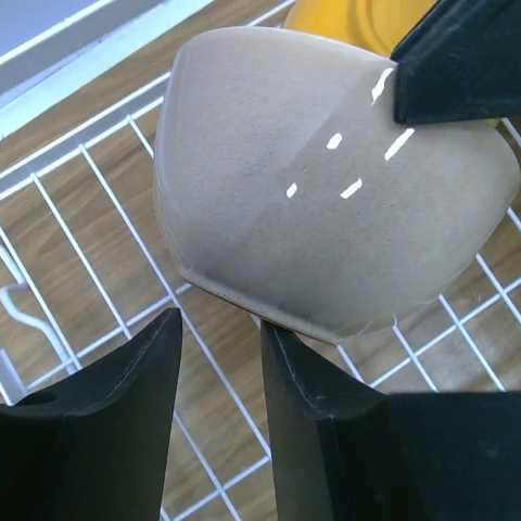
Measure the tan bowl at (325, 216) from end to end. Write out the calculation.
Real size ≈ 8.8 cm
Endpoints: (162, 111), (472, 257)
Apparent size = √((472 - 162)² + (257 - 111)²) = 343 px
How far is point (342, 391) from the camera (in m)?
0.079
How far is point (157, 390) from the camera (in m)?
0.109
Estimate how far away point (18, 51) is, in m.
0.140
